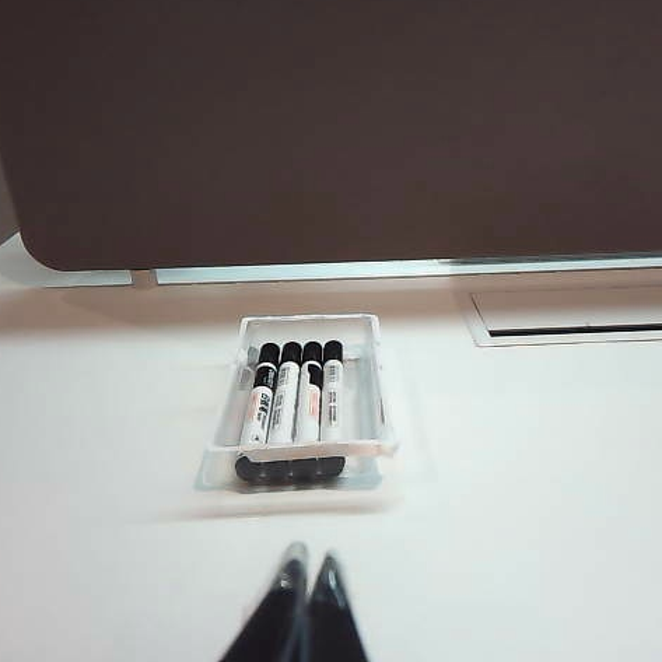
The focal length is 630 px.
remaining TCP advance to the packaging box seen at 357,396? Give it in m.
0.287 m
